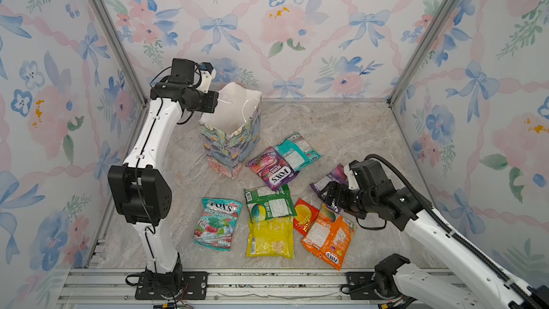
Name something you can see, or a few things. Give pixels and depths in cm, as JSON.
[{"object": "teal red Fox's candy bag", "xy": [218, 220], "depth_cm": 84.5}, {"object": "green lime candy bag", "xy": [264, 203], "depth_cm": 87.8}, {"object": "teal mint candy bag", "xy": [297, 151], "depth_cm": 102.5}, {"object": "pink berry candy bag", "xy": [269, 166], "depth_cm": 97.6}]
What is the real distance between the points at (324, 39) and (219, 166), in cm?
64.2
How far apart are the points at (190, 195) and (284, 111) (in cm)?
54.8
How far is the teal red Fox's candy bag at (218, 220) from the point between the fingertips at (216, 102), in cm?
38.6
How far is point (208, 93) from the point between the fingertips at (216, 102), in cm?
10.5
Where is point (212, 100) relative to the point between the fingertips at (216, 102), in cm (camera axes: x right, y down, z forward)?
0.3, 0.4, -10.9
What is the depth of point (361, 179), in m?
0.63
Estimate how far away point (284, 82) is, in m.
1.20
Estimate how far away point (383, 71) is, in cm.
115.0
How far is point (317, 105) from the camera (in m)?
1.22
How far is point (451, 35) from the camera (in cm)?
91.2
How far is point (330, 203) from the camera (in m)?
0.71
